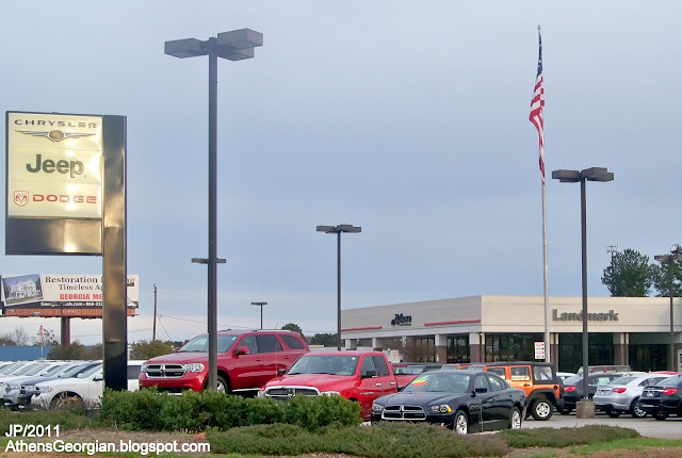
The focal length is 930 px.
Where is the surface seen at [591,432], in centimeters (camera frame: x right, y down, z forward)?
(465, 378, 1723)

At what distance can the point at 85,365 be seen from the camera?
1070 inches

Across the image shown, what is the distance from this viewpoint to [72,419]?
1597 cm

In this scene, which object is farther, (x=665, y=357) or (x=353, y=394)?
(x=665, y=357)

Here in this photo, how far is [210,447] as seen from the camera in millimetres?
13398

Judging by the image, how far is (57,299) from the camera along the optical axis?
255 feet

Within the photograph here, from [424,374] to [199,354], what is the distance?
5.27 m

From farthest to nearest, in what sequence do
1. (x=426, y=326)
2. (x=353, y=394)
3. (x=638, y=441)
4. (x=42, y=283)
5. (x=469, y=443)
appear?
(x=42, y=283) → (x=426, y=326) → (x=353, y=394) → (x=638, y=441) → (x=469, y=443)

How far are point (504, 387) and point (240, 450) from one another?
29.1ft

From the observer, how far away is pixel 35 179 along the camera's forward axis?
20234 mm

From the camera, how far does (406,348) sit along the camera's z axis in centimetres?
6512

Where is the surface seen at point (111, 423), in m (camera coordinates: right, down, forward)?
(-3.97, 3.36, 16.09)

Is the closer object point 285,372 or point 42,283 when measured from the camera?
point 285,372

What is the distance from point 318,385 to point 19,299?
211 ft

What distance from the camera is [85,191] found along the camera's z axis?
2039 cm

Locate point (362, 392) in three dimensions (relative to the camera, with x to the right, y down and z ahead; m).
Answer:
(0.47, 3.55, 20.20)

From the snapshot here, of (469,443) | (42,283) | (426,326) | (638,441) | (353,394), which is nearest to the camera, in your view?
(469,443)

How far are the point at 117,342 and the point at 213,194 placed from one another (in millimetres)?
4409

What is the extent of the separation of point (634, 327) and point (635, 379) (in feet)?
113

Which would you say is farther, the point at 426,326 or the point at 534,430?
the point at 426,326

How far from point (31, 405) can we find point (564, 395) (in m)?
17.9

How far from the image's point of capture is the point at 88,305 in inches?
3071

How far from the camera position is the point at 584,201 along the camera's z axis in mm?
29797
